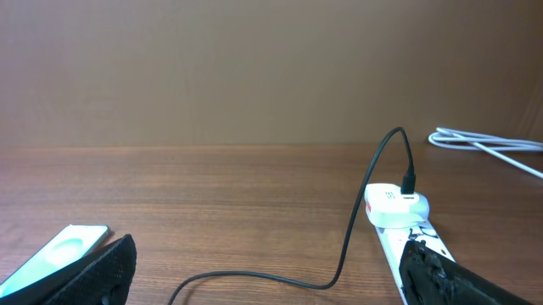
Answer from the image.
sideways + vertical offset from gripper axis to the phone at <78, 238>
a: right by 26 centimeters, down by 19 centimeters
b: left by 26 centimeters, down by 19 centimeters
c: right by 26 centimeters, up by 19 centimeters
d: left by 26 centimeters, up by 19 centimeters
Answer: b
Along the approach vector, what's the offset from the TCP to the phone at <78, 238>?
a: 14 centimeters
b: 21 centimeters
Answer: b
